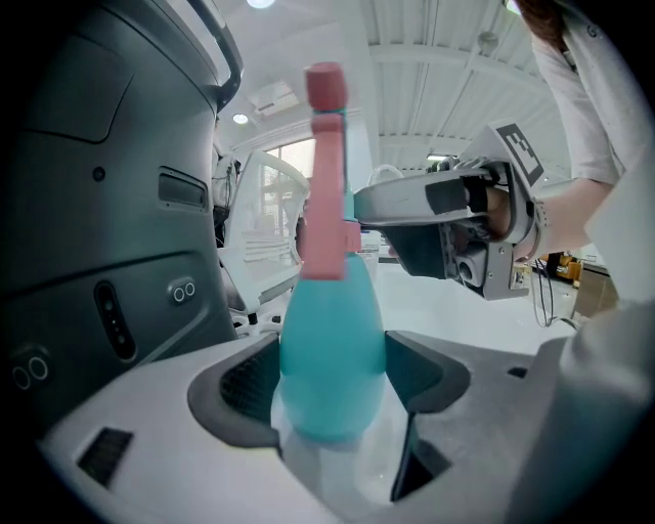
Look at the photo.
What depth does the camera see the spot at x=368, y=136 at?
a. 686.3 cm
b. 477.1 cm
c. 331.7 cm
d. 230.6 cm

d

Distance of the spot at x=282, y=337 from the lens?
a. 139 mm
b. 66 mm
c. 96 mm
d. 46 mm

c

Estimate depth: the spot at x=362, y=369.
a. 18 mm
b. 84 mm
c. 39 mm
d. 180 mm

b

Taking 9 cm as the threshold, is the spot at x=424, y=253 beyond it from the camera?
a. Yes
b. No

a

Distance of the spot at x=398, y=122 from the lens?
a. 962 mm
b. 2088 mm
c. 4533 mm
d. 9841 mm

b

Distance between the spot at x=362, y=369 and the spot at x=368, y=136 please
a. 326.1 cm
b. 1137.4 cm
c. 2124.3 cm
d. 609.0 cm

a

